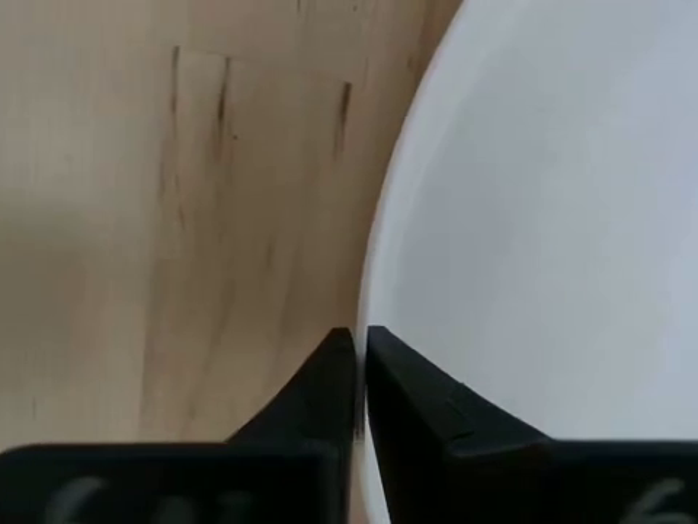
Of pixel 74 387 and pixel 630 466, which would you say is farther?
pixel 74 387

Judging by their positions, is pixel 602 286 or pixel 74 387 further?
pixel 602 286

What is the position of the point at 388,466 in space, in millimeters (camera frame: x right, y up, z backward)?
(7, -36, -83)

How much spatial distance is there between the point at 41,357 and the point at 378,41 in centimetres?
9.9

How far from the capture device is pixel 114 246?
3.74 inches

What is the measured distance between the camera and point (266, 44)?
9.5 centimetres

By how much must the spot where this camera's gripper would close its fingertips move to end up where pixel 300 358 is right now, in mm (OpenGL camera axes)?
(-14, -4, -6)

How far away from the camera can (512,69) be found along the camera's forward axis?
0.111 m

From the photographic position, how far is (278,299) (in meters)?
0.110

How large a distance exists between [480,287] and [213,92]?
0.078m

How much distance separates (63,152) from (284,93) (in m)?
0.046

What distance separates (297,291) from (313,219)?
0.058 feet

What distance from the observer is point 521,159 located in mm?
117

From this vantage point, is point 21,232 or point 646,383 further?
point 646,383

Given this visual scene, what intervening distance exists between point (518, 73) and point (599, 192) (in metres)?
0.039

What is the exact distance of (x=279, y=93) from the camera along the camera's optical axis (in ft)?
0.322

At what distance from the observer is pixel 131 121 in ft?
0.296

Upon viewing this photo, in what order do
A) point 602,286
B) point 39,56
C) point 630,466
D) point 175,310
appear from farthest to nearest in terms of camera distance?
1. point 602,286
2. point 175,310
3. point 39,56
4. point 630,466

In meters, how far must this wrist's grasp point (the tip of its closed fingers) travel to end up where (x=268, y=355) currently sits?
0.022

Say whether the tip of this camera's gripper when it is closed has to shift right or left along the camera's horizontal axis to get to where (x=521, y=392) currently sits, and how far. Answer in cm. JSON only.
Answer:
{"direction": "right", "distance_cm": 4.6}

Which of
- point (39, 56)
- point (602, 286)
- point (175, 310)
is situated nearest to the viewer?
point (39, 56)

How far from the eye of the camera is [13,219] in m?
0.087

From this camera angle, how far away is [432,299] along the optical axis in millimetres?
118

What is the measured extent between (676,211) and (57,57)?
15.4 centimetres

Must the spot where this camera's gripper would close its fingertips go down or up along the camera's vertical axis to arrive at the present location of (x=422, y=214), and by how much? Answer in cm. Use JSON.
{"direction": "up", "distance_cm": 3.1}

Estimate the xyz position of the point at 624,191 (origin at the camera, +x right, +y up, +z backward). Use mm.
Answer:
(71, 18, -128)

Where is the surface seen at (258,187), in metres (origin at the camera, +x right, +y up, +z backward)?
(-0.020, 0.016, -0.102)
